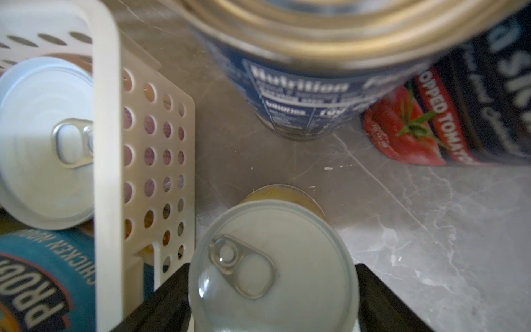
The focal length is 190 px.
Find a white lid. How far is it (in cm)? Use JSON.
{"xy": [273, 277], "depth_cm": 7.9}
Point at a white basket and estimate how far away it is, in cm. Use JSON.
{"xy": [69, 28], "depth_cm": 7.4}
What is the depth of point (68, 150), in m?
0.091
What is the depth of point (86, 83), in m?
0.086
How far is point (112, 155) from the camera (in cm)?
6.7
